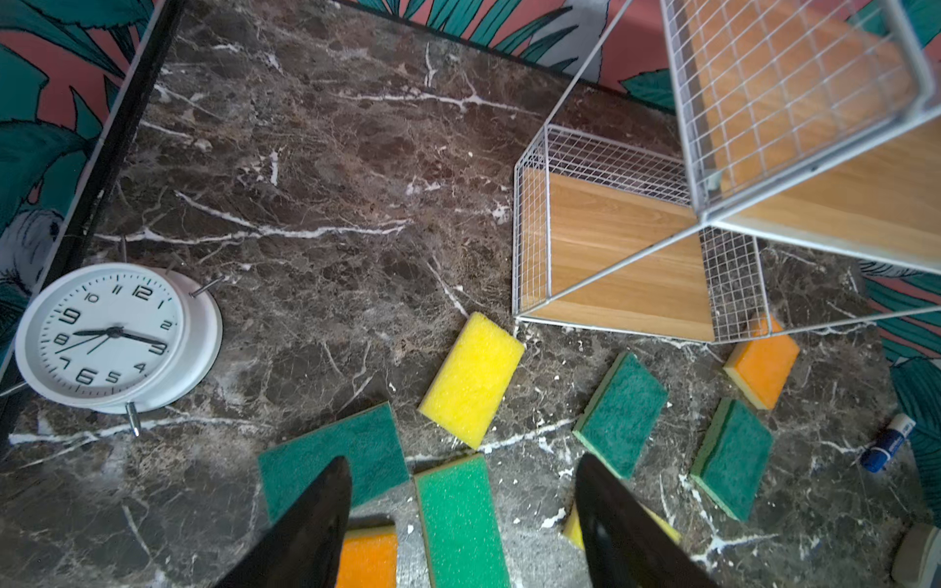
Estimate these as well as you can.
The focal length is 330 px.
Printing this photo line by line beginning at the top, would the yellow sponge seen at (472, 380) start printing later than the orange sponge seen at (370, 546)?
no
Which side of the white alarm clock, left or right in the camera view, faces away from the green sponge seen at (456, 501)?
left
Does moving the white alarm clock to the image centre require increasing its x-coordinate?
yes
